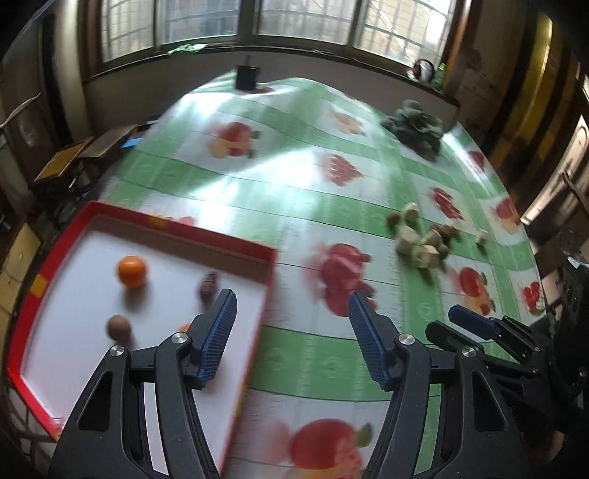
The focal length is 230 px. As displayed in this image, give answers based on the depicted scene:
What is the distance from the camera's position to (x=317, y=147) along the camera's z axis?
392 millimetres

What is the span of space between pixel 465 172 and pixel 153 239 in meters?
0.687

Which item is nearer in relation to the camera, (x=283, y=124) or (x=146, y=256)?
(x=146, y=256)

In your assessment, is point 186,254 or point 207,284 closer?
point 207,284

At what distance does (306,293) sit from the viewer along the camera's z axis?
0.219m

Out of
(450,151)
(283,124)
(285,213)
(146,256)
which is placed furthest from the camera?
(450,151)

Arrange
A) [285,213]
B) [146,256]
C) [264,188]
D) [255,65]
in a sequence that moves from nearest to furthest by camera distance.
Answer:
[146,256]
[285,213]
[264,188]
[255,65]

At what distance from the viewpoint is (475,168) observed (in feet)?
1.449

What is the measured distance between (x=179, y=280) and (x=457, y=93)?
66.93 inches

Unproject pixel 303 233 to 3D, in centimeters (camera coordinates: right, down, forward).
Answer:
(1.3, -0.9, 26.7)

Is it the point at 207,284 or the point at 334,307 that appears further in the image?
the point at 334,307

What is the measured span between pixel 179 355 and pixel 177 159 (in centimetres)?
31.9

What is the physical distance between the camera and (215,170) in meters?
0.315

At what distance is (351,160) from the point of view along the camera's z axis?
385 mm

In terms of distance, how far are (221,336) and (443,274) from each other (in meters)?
0.287

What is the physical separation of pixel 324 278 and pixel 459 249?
0.792 feet

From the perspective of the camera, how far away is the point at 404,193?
348 mm

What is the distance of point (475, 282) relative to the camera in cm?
25.2

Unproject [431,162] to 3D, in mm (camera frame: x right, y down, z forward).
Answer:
(341, -191, 456)

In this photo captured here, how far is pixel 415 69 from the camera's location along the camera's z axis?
912 mm

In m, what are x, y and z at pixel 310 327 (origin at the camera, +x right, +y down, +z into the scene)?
(0.017, 0.080, 0.198)

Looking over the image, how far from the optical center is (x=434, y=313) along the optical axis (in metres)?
0.218

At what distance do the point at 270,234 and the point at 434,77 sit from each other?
1.476 meters
